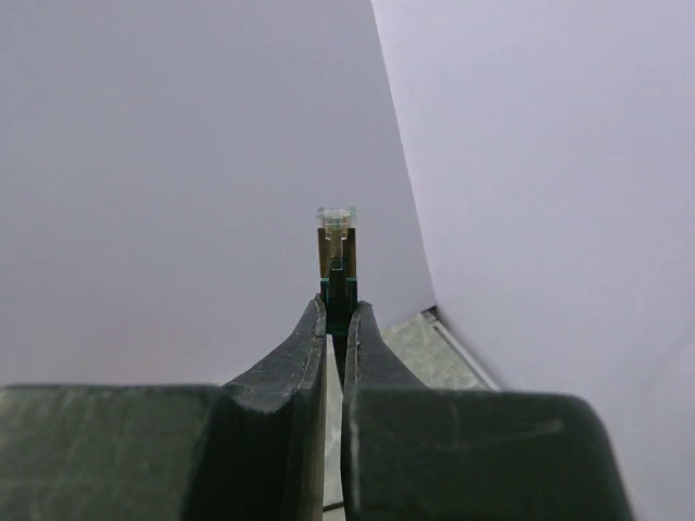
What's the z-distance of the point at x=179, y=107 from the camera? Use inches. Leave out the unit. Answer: 23.0
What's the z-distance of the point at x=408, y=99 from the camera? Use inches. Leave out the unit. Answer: 24.5
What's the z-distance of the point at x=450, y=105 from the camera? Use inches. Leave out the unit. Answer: 20.6
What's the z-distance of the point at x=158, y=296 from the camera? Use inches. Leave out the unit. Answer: 27.7
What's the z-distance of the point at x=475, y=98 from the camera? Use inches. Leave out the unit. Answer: 18.5
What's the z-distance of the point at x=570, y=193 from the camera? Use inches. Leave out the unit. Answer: 15.4
